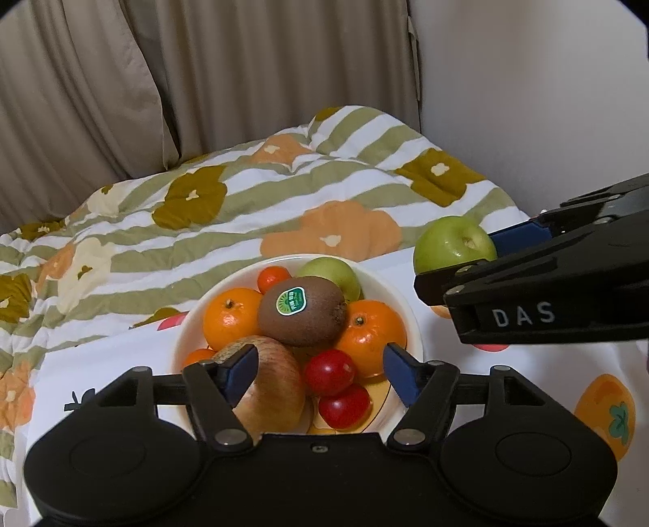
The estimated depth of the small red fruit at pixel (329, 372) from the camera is 0.179 meters.
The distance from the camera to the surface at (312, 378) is 0.182 meters.
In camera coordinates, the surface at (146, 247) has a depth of 0.701 meters.
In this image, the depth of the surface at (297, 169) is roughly 0.845 meters.
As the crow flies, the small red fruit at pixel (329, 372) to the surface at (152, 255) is 0.668 meters.
